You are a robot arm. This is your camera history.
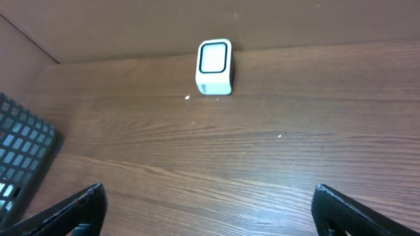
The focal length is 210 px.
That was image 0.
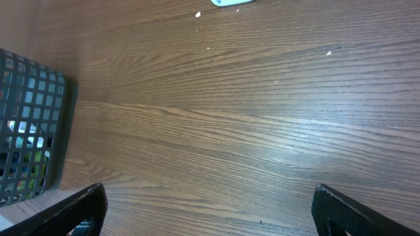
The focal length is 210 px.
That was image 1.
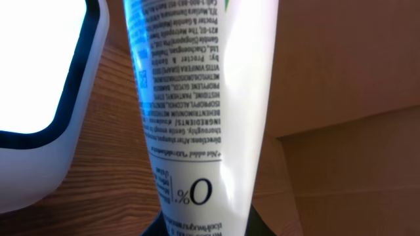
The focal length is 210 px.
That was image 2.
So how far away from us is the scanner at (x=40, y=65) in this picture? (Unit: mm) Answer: 92mm
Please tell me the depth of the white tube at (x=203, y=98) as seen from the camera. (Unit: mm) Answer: 47mm
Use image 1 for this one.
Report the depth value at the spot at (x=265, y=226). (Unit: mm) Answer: 336mm
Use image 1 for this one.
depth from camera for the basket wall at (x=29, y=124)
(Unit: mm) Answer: 513mm
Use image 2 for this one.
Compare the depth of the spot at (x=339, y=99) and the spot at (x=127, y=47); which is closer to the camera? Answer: the spot at (x=127, y=47)
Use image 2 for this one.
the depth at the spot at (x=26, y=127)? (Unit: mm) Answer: 88mm
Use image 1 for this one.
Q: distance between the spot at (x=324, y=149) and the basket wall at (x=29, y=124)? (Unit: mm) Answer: 638mm
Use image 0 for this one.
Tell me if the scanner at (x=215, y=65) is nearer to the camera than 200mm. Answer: no
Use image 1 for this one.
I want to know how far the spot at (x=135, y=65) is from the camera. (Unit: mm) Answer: 523mm
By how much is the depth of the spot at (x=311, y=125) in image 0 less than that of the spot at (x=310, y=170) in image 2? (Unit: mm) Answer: 173mm
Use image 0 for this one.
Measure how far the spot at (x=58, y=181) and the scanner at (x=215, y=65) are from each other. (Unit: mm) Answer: 541mm
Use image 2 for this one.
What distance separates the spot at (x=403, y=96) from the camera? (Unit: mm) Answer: 463mm
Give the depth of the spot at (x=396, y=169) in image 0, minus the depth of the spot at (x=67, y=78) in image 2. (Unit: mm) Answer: 273mm
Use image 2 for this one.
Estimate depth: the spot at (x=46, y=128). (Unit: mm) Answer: 93mm
